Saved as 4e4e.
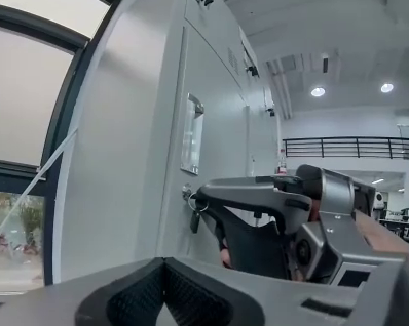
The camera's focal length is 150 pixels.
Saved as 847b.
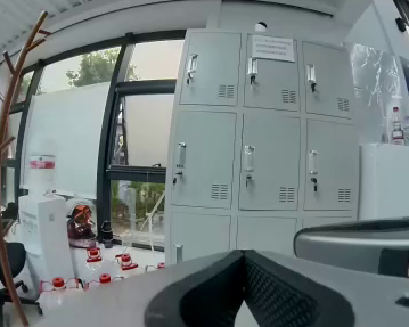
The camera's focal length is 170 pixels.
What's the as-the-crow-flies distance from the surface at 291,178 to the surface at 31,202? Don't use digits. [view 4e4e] One hundred five centimetres
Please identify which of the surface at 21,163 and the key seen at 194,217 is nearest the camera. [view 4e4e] The key seen at 194,217
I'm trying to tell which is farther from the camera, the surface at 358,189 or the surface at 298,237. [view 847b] The surface at 358,189
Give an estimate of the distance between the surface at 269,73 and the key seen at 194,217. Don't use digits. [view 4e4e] Five hundred ninety-one centimetres
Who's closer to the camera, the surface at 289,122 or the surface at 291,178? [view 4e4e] The surface at 291,178
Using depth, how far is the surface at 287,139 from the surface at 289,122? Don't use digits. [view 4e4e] Seventy-three centimetres
